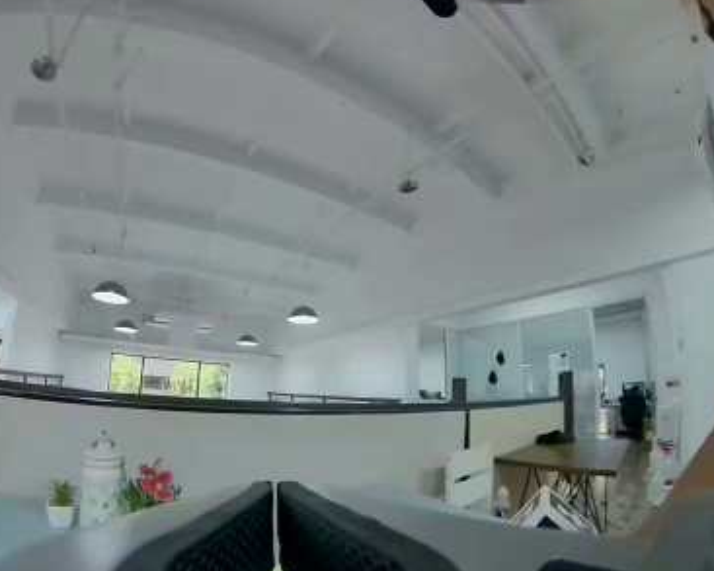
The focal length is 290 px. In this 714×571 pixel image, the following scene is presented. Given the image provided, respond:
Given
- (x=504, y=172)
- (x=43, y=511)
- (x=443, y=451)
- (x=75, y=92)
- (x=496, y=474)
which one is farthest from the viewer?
(x=504, y=172)

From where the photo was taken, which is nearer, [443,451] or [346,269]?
[443,451]

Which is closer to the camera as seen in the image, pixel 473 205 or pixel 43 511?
pixel 43 511

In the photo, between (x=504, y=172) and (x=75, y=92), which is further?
(x=504, y=172)

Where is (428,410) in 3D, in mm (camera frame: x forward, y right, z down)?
(1101, 293, 469)

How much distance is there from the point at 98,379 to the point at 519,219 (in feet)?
24.297

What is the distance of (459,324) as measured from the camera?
5535mm

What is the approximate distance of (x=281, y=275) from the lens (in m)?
5.712

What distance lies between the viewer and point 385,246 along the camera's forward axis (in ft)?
17.336

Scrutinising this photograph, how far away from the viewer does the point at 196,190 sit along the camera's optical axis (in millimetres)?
3550

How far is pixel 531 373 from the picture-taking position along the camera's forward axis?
460.8cm

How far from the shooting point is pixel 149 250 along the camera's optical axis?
169.54 inches

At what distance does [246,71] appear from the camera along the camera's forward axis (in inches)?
88.27

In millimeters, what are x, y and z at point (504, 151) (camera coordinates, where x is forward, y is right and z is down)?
(3246, 1667, -1496)

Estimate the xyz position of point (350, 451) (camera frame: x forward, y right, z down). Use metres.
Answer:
(0.819, 0.001, 0.501)

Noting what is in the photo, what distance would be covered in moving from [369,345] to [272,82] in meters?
4.244

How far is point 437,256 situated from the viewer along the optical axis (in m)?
4.617

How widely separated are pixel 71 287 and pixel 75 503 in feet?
21.495

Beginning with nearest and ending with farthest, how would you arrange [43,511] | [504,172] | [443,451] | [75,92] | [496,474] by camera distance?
[43,511]
[443,451]
[496,474]
[75,92]
[504,172]

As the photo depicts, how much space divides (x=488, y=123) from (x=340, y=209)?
2.182m

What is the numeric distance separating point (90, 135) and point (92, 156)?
384 millimetres

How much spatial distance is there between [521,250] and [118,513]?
4.246m

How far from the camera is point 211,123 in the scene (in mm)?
2713
